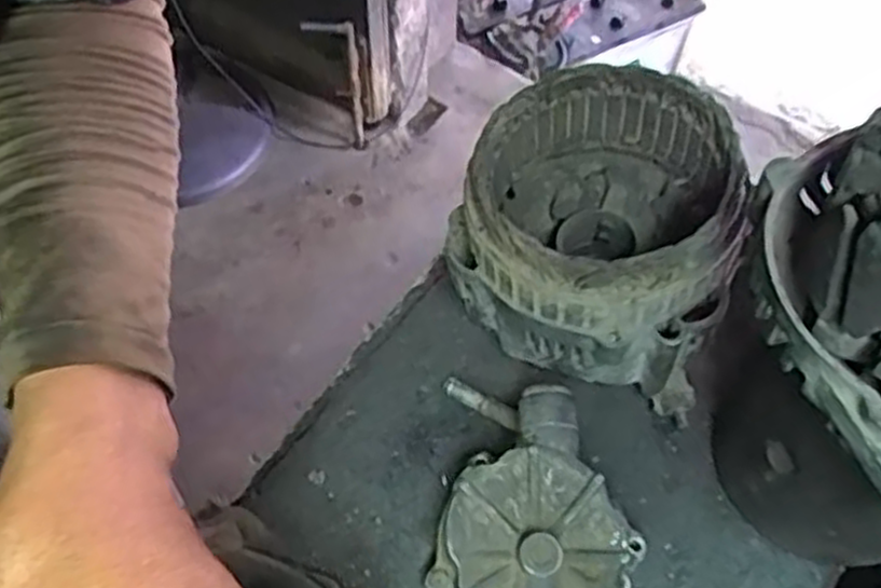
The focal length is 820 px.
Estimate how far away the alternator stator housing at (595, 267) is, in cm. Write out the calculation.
Opposite edges: (652, 69), (552, 372)
True span ≈ 16.1 cm
Span in pixels = √((652 − 552)² + (372 − 69)²) = 319 px
Distance = focal length × true span ÷ span in pixels = 820 × 16.1 ÷ 319 = 41.4 cm
